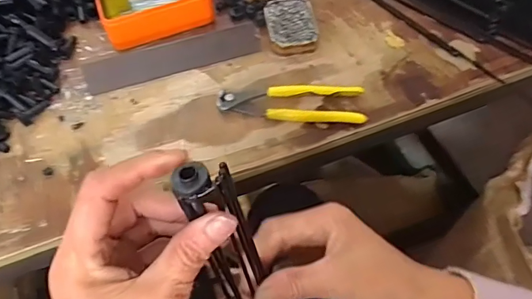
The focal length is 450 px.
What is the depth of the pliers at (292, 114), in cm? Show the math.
Opposite edges: (219, 110), (362, 114)
Physical span across the view ≈ 16.5 cm
Apparent span = √((362 − 219)² + (114 − 110)²) = 143 px
Distance from the camera = focal length × physical span ÷ apparent span = 450 × 16.5 ÷ 143 = 51.9 cm
